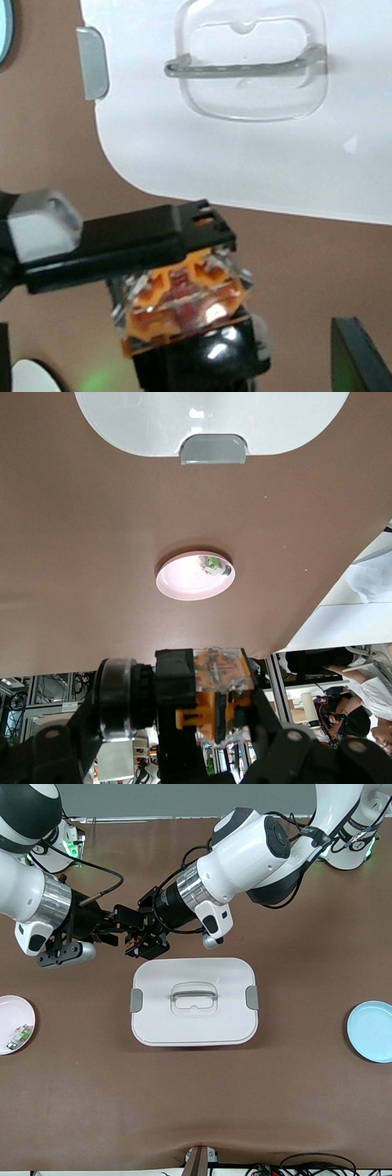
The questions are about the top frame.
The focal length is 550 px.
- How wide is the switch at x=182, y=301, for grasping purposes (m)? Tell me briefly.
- 0.022 m
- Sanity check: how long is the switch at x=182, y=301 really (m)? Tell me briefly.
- Roughly 0.042 m.
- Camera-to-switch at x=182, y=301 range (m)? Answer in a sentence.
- It's roughly 0.158 m from the lens.
